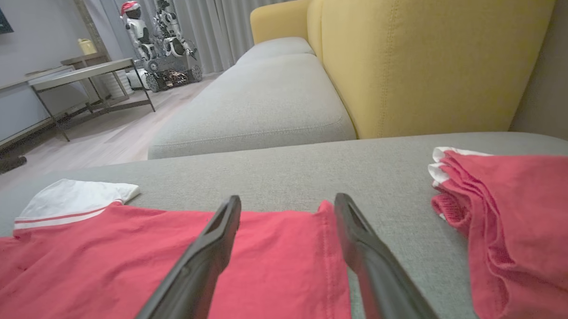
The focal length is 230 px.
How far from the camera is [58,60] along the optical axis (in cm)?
242.4

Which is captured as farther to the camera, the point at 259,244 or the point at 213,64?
the point at 213,64

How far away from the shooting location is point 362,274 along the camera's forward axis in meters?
0.072

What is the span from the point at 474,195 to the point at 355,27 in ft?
1.776

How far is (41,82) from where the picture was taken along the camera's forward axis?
5.518 feet

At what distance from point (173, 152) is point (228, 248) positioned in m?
0.583

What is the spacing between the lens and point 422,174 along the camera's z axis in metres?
0.276

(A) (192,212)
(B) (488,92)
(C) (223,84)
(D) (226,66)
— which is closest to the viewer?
(A) (192,212)

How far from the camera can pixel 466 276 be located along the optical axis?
0.164 m

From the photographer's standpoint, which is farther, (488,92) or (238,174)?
(488,92)

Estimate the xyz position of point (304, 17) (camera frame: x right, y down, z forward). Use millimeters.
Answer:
(205, -1437, 2500)

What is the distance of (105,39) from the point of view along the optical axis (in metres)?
3.100

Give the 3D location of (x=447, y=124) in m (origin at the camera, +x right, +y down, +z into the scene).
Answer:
(0.339, -0.073, 0.487)

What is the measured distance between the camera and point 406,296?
5.8 centimetres

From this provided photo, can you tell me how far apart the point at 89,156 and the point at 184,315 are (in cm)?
192.6

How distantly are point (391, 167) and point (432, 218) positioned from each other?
94 mm

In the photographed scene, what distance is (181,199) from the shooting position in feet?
0.970

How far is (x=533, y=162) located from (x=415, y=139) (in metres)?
0.193

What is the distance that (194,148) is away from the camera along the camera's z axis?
596 mm

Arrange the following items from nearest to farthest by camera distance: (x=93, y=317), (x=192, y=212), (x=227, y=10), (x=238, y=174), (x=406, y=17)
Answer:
1. (x=93, y=317)
2. (x=192, y=212)
3. (x=238, y=174)
4. (x=406, y=17)
5. (x=227, y=10)

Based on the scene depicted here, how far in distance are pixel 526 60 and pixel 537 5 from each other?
88 millimetres

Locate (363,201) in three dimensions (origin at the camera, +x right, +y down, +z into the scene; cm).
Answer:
(8.4, 4.5, 24.5)

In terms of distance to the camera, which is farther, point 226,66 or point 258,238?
point 226,66
